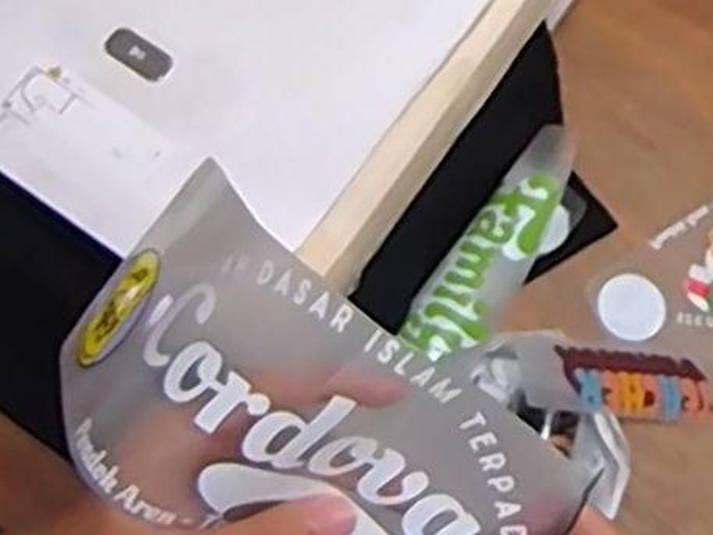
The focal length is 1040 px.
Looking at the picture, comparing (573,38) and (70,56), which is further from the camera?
(573,38)

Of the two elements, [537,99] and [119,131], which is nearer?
[119,131]

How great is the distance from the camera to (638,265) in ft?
2.834

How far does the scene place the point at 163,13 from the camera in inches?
28.01

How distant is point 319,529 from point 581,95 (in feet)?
2.023

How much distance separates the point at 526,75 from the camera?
32.90 inches

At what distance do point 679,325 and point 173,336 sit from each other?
590mm

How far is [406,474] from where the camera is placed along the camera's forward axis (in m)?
0.357

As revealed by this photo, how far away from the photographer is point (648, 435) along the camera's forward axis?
2.712 ft

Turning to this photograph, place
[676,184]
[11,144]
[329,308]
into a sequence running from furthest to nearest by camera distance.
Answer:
[676,184], [11,144], [329,308]

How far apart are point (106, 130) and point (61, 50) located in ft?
0.214

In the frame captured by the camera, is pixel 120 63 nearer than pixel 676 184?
Yes

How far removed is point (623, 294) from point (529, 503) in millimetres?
538

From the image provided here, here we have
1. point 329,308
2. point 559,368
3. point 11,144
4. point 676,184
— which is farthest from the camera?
point 676,184

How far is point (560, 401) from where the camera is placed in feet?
2.552

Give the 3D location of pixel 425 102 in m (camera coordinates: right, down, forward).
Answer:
(0.046, -0.112, 0.705)

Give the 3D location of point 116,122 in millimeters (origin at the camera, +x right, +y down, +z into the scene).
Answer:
(-163, -98, 696)

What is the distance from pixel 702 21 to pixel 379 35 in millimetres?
371

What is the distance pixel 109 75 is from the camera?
699mm

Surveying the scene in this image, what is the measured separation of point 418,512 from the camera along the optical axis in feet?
1.179

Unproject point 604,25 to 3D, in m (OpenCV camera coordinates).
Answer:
(0.218, -0.213, 0.919)

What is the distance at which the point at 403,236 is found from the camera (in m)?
0.797

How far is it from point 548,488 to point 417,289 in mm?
474
